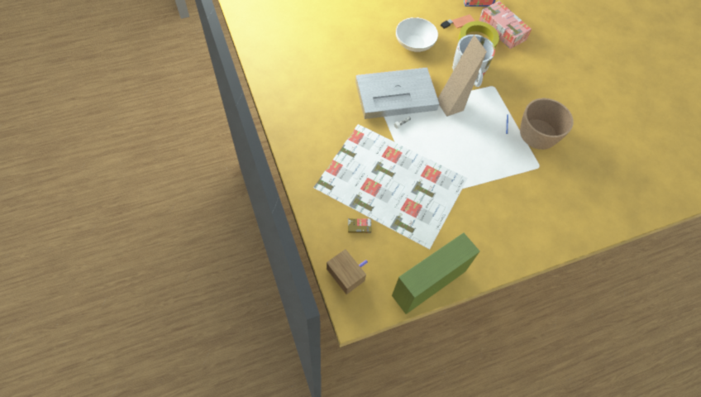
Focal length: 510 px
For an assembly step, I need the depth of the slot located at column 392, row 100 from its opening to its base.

0.6 centimetres.

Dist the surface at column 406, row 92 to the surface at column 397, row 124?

9.8 centimetres.

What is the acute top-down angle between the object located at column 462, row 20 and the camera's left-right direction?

25°.

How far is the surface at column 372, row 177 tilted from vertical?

90°.

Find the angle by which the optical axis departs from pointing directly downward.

28°.

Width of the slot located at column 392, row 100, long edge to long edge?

3.2 centimetres.

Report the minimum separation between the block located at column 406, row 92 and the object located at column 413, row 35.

5.8 centimetres.

